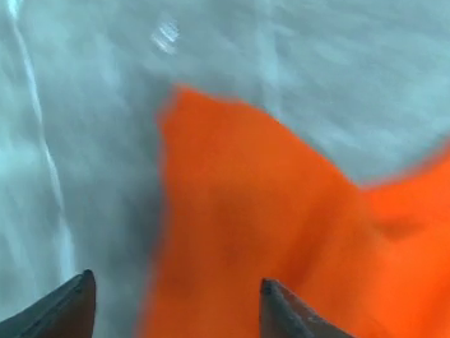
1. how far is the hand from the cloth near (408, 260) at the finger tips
About 5.5 inches.
